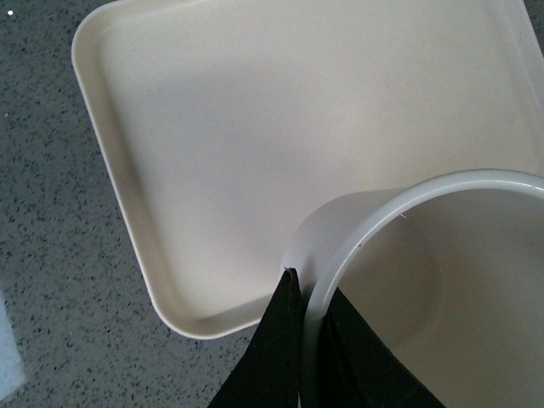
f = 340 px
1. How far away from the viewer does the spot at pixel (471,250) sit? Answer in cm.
14.1 centimetres
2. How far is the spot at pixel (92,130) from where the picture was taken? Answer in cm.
21.7 centimetres
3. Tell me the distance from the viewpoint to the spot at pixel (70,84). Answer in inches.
8.6 inches
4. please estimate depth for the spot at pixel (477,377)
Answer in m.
0.127 metres
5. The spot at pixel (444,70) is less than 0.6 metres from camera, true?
yes
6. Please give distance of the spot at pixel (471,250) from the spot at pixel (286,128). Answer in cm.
13.5 centimetres
